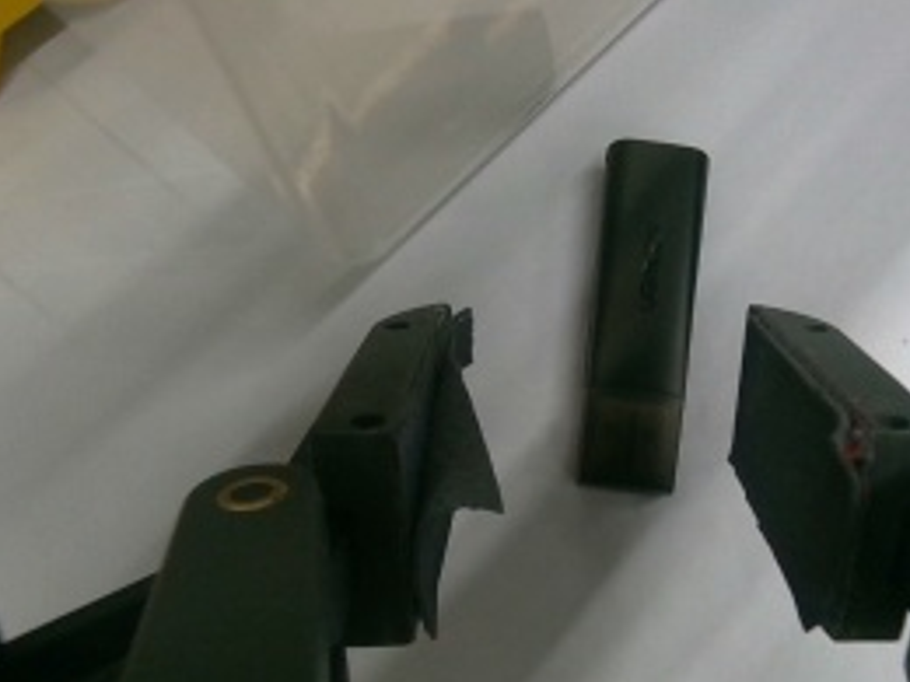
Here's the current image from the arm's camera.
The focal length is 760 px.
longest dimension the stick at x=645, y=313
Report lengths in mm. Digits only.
60
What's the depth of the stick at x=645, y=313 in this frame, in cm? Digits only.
12.7
